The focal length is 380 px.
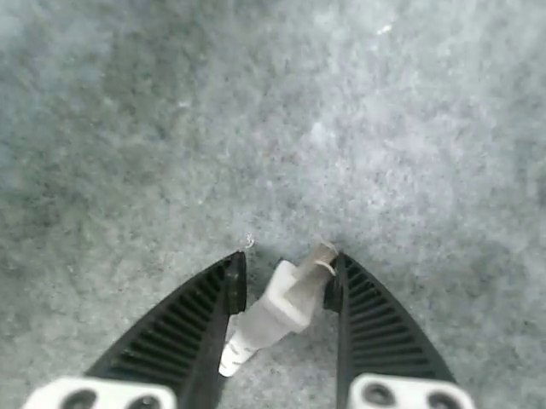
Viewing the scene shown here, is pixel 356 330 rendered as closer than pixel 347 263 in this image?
Yes

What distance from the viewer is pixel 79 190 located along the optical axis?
0.471ft

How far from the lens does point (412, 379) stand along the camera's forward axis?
77 millimetres

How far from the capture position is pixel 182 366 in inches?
3.24

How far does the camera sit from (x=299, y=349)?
0.14 meters

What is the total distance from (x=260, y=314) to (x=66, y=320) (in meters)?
0.08

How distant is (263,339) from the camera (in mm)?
134

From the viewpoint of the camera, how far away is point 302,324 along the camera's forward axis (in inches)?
4.92

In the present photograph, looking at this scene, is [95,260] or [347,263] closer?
[347,263]

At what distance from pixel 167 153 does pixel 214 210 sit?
27 mm

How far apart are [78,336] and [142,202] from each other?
61mm

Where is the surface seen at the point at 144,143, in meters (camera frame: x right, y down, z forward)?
(-0.049, -0.022, 0.140)

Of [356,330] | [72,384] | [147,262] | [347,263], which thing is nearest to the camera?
[72,384]

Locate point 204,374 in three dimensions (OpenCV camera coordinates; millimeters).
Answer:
(-17, 39, 88)

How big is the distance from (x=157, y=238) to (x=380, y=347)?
91 mm

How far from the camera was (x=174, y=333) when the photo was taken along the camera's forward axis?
0.09 m

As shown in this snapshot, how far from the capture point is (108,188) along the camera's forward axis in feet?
0.47

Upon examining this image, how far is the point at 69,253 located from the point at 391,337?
4.77 inches

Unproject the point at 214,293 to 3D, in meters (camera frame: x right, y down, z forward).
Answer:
(-0.019, 0.025, 0.108)

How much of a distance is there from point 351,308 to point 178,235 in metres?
0.07

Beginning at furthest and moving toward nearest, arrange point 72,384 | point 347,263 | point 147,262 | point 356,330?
point 147,262 > point 347,263 > point 356,330 > point 72,384

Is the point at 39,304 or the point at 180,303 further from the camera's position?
the point at 39,304

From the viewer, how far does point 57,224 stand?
0.15m
